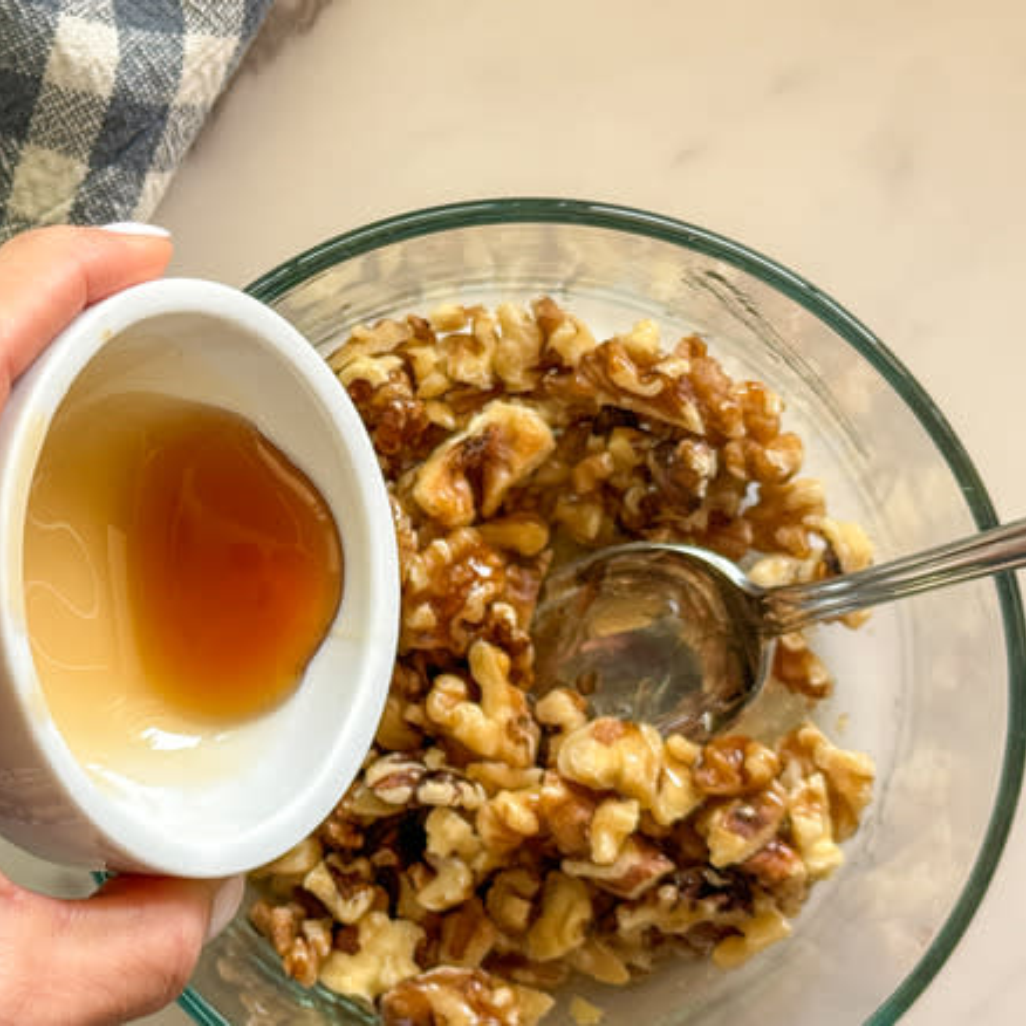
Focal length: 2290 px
Going straight from the white ceramic bowl at (x=244, y=757) to the spot at (x=928, y=490) covers 4.8 in.
The vector from the spot at (x=743, y=858) to the spot at (x=579, y=141) has a length of 5.1 in.
The white ceramic bowl at (x=244, y=757) has a depth from the camera of 12.1 in.
The spot at (x=743, y=858) has a depth from the camera of 12.8 in.
By my estimate, the spot at (x=928, y=490) is 14.0 in from the camera.
